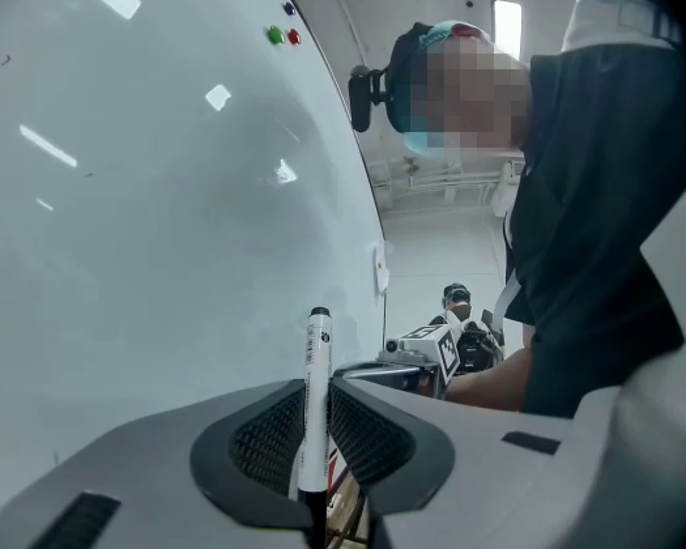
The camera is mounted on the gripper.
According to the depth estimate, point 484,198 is 2.4 m from the camera.
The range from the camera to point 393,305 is 2.4 m.
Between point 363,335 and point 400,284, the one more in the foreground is point 363,335.
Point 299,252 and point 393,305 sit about 2.3 m from each other.
